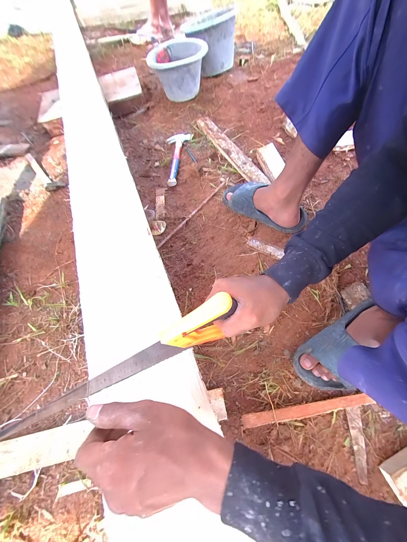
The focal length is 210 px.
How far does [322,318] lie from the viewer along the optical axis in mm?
498

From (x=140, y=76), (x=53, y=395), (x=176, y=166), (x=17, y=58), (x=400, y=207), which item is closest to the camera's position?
(x=400, y=207)

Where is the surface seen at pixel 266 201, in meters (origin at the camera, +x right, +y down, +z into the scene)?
(0.168, -0.186, 0.552)

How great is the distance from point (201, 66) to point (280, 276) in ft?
4.000

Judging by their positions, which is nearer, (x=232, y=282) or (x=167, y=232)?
(x=232, y=282)

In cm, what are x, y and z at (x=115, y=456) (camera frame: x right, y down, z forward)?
(-7.4, 15.5, 17.3)

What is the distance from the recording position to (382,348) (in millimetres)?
266

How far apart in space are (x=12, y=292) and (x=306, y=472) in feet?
2.575

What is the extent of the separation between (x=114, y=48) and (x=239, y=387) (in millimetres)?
2273

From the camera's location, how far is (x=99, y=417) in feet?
0.670

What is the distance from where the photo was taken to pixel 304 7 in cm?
167.3

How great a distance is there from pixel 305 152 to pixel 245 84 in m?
0.876

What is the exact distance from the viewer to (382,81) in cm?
32.7

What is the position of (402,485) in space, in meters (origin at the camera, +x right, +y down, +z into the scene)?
(0.333, 0.359, 0.348)

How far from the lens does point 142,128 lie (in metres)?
0.961

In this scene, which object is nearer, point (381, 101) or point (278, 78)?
point (381, 101)

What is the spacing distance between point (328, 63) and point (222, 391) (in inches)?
25.99

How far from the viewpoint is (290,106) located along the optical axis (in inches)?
17.55

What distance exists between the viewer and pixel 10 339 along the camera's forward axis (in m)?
0.538

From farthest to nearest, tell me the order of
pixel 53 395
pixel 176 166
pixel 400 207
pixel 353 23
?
pixel 176 166 > pixel 53 395 > pixel 353 23 > pixel 400 207

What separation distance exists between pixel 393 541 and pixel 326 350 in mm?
299

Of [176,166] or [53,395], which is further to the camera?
[176,166]

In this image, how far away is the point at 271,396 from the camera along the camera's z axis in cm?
44.1
